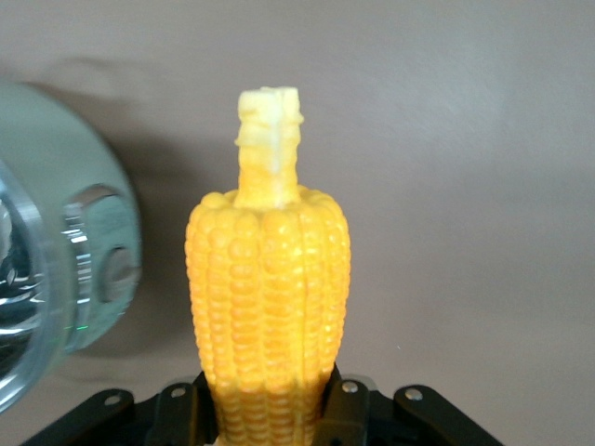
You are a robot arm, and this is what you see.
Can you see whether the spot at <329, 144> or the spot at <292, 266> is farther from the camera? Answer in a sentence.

The spot at <329, 144>, it's more distant.

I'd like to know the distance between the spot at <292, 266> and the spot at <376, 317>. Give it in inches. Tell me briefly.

~11.5 in

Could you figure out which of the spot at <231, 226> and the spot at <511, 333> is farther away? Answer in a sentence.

The spot at <511, 333> lies farther out.

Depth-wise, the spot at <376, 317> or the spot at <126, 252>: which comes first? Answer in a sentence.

That's the spot at <126, 252>.

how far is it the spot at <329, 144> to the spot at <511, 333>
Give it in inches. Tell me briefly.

10.6 in

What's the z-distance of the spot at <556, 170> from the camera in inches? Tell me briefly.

12.7 in.

